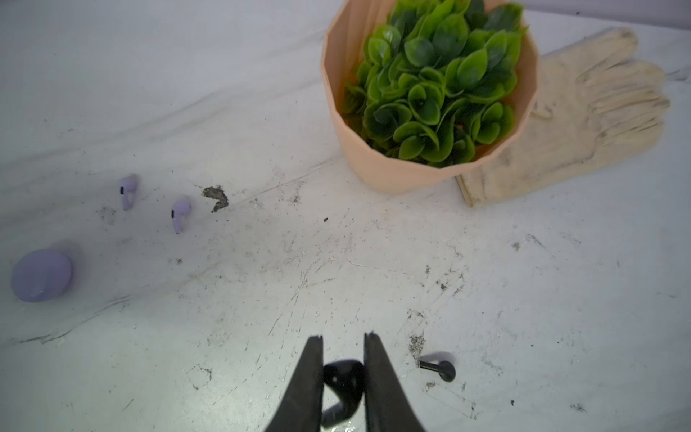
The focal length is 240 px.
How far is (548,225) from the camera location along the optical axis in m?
0.255

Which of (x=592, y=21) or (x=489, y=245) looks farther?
(x=592, y=21)

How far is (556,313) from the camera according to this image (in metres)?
0.241

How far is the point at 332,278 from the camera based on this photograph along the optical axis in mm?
252

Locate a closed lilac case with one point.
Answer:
[40, 274]

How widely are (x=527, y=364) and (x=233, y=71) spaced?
0.433 metres

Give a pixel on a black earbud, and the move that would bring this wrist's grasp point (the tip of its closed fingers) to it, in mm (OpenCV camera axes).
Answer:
(343, 377), offset (2, 8, -5)

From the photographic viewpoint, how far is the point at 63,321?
9.87 inches

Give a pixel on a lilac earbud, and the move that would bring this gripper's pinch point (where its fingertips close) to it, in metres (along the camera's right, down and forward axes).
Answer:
(180,215), offset (-0.171, -0.044, 0.165)

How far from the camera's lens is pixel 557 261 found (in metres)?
0.249

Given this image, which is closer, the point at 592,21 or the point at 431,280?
the point at 431,280

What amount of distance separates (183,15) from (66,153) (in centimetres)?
21.0

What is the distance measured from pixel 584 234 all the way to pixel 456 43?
24.1 centimetres

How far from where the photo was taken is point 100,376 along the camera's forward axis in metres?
0.241

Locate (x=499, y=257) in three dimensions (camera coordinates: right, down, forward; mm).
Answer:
(164, 47, 251)

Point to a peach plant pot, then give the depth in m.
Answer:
(396,164), 0.143 m

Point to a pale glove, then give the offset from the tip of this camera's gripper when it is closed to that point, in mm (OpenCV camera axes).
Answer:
[579, 112], offset (262, -149, 170)

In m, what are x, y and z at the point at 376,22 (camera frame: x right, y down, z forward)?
(0.028, -0.134, 0.187)

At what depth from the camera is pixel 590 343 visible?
236 mm

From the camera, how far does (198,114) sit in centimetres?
28.5

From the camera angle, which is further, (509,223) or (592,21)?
(592,21)

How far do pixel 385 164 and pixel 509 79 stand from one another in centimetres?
9.3
